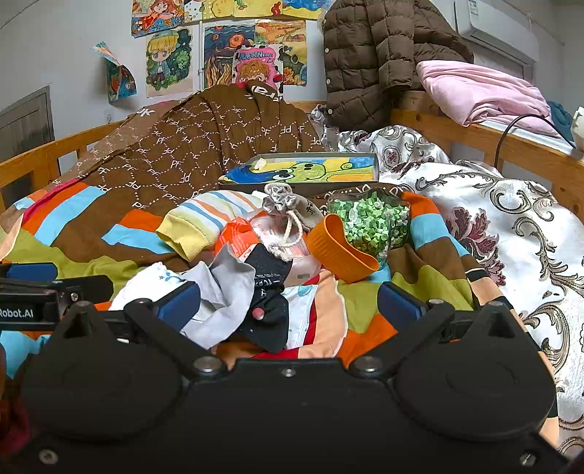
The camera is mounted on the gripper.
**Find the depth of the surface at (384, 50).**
The depth is 693 millimetres.

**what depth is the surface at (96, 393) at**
That's 39 millimetres.

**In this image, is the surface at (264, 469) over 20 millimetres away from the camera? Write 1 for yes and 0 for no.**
1

